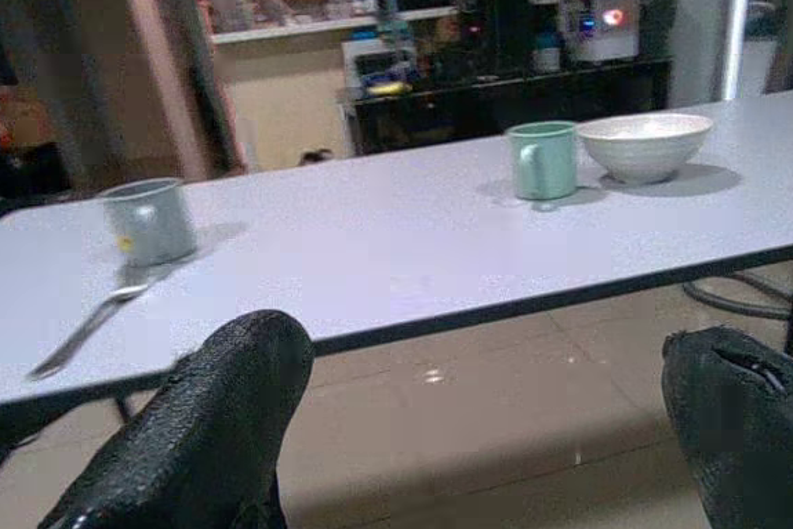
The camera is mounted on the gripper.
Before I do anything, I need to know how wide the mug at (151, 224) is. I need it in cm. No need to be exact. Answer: The mug at (151, 224): about 8 centimeters.
